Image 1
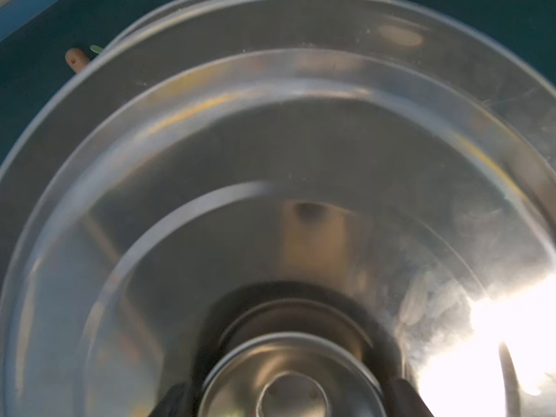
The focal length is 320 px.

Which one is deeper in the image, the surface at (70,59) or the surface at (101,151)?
The surface at (70,59)
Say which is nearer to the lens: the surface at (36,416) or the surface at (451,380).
The surface at (451,380)
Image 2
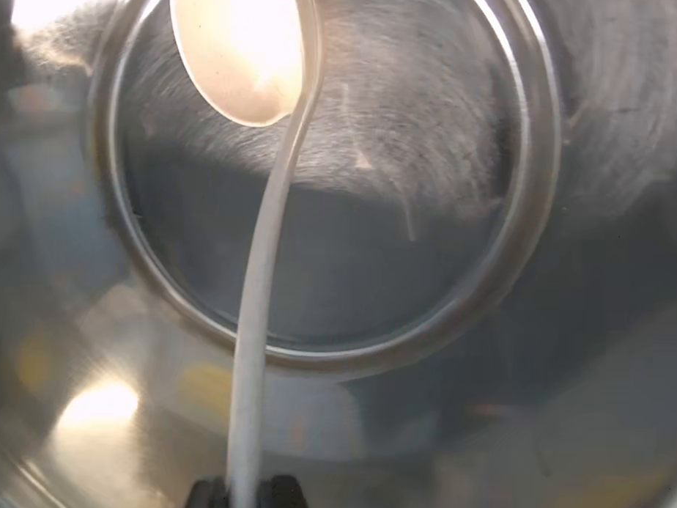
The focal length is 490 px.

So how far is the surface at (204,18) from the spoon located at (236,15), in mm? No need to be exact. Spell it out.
Fourteen millimetres
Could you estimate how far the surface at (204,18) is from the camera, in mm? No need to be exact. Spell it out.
One hundred ninety-four millimetres
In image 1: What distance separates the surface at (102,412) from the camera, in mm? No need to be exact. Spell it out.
One hundred eighteen millimetres
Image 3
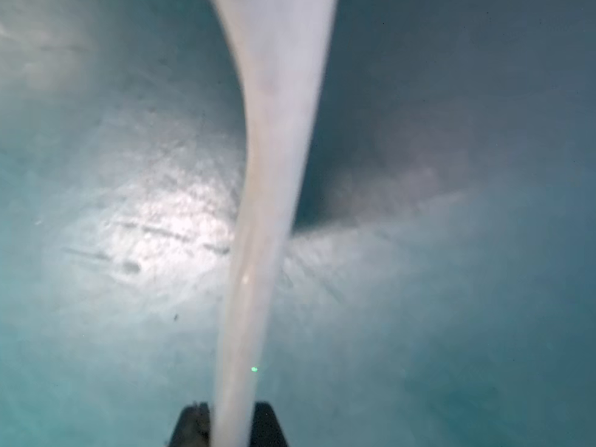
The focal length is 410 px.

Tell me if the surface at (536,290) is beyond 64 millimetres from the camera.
Yes
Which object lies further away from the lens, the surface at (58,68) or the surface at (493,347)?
The surface at (493,347)
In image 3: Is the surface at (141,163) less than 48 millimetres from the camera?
No
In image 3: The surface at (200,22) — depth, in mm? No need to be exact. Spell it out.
One hundred millimetres
